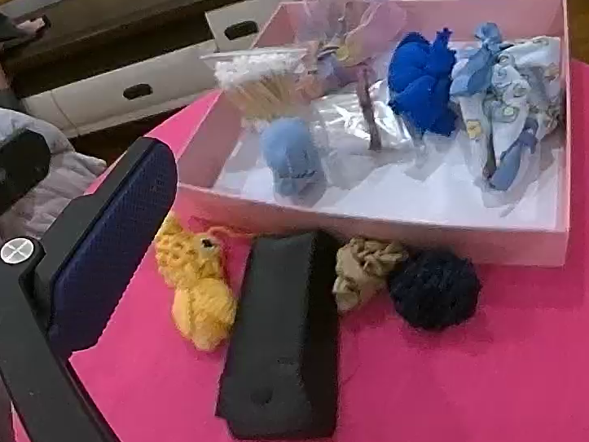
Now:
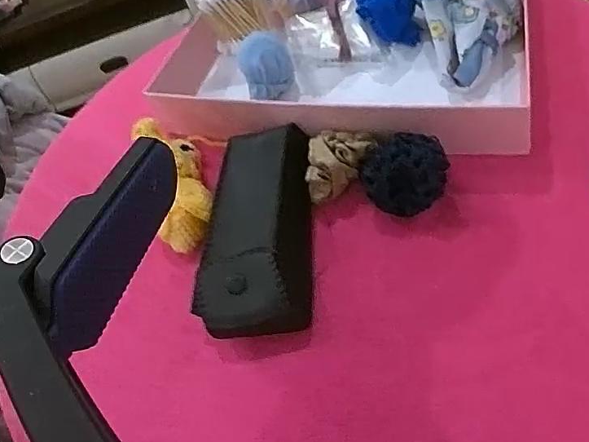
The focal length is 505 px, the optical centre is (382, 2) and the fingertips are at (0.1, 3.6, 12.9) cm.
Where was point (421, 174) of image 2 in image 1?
[451, 298]
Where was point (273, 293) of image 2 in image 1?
[298, 405]
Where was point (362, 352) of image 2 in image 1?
out of view
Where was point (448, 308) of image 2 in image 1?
[472, 423]
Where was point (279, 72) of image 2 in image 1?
[305, 166]
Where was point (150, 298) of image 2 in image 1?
[172, 395]
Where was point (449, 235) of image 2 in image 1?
[477, 349]
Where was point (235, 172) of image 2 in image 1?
[259, 276]
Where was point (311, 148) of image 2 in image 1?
[339, 259]
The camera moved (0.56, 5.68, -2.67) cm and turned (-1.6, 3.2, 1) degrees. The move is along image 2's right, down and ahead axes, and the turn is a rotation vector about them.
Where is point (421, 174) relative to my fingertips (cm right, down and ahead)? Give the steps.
Match in image 1: (451, 298)
Lens distortion: too large to triangulate
Estimated depth: about 27.0 cm
Right of the camera: about 2.1 cm
Down from the camera: about 9.6 cm
From the fingertips = (right, down, depth) - fingertips = (2.1, 9.6, 27.0) - (0.1, 3.6, 12.9) = (2.0, 6.0, 14.1) cm
Between the fingers? no
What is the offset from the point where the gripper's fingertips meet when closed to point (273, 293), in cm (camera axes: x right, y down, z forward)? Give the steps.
Match in image 1: (298, 405)
Lens distortion: too large to triangulate
Estimated depth: about 22.9 cm
Right of the camera: about -5.8 cm
Down from the camera: about 15.3 cm
From the fingertips = (right, down, depth) - fingertips = (-5.8, 15.3, 22.9) - (0.1, 3.6, 12.9) = (-5.9, 11.7, 10.0) cm
Between the fingers? no
